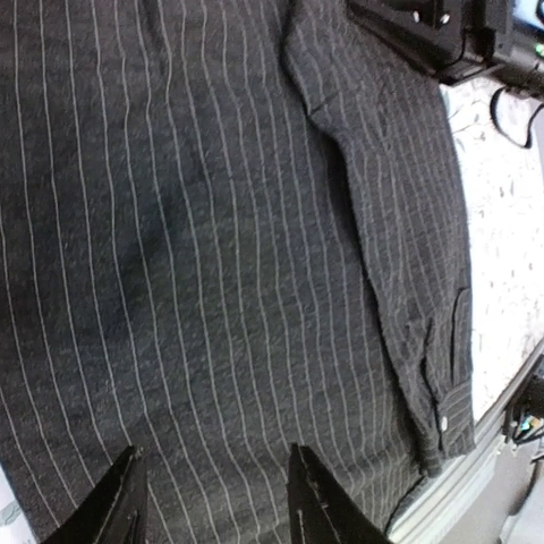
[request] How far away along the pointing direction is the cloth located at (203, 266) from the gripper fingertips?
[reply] approximately 0.095 metres
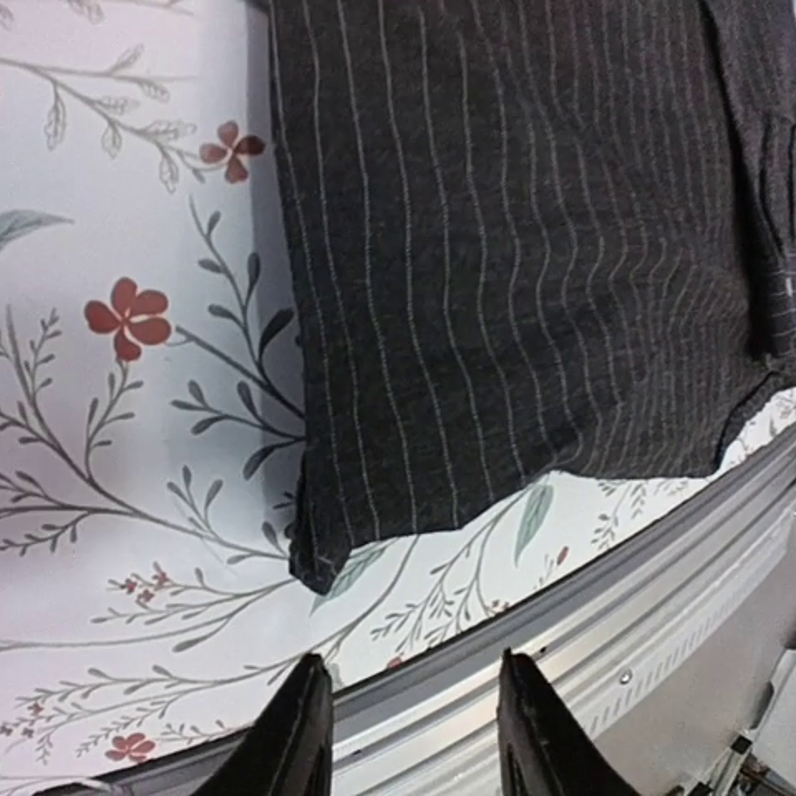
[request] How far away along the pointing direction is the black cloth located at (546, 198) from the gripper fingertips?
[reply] approximately 0.112 metres
